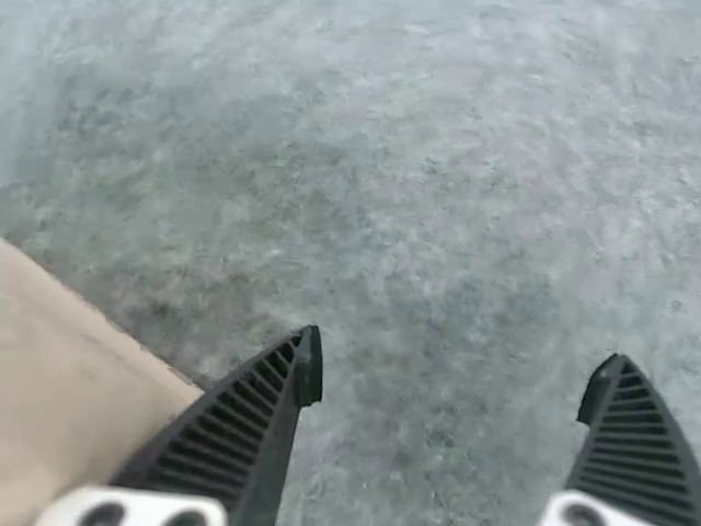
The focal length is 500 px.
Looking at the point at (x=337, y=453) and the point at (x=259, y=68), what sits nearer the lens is the point at (x=337, y=453).
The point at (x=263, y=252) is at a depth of 7.4 inches.
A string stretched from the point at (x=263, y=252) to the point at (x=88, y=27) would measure 5.2 inches.
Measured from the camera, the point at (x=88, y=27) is 8.7 inches away.
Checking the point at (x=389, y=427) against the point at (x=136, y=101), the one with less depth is the point at (x=389, y=427).
